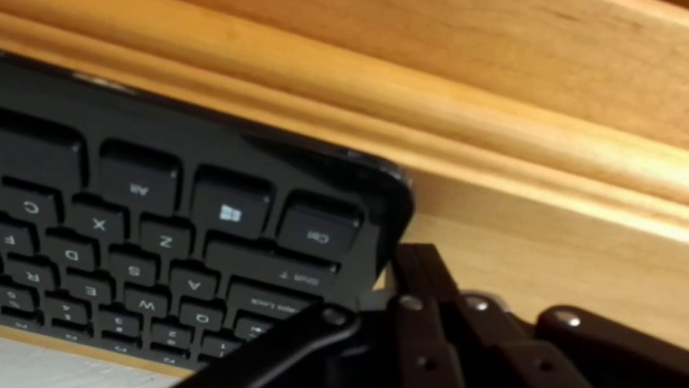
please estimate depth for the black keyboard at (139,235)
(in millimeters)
About 166 millimeters from the camera.
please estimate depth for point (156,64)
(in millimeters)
About 140 millimeters from the camera.
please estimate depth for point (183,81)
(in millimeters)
About 142 millimeters from the camera.
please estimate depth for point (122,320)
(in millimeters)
About 196 millimeters from the camera.
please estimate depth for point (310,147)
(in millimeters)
About 138 millimeters from the camera.
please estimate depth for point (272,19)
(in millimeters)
About 171 millimeters from the camera.
